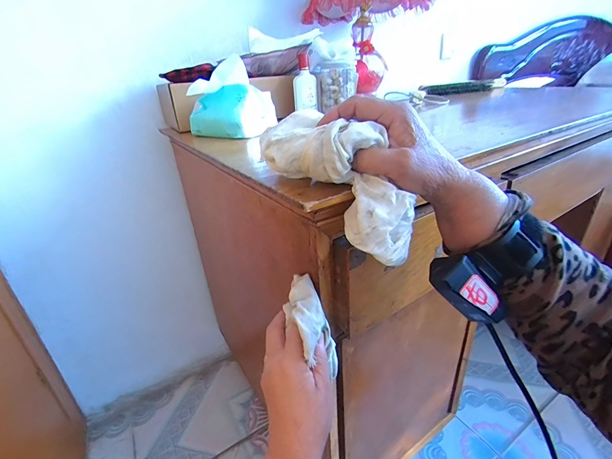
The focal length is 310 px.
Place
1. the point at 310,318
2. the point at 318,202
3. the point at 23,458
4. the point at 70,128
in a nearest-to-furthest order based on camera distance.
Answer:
the point at 318,202 → the point at 310,318 → the point at 23,458 → the point at 70,128

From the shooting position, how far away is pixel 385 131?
25.3 cm

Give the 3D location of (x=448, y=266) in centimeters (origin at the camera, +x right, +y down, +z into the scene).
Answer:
(12.2, 3.1, 26.4)

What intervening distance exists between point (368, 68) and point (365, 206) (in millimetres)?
732

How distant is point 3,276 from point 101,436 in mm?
528

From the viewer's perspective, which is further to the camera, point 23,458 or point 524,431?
point 524,431

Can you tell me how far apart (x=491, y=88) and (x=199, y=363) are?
54.10 inches

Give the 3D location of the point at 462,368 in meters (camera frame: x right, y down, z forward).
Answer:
(0.329, 0.292, 0.647)

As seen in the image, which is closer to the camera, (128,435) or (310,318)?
(310,318)

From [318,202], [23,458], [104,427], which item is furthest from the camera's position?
[104,427]

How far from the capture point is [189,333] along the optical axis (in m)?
1.031

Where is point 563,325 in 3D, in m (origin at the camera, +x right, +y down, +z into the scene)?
(0.211, 0.078, 0.252)

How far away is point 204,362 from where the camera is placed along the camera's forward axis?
1056 mm

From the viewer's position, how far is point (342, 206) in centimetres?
28.6

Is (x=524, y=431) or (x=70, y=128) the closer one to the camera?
(x=70, y=128)

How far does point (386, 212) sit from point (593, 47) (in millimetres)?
2156

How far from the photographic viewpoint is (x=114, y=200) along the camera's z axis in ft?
2.665

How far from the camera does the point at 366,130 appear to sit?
0.814ft

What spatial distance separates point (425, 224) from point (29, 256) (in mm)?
881

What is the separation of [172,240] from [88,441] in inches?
23.82

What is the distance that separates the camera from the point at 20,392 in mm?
629

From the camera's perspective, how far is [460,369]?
0.649 metres

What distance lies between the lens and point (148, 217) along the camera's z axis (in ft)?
2.850
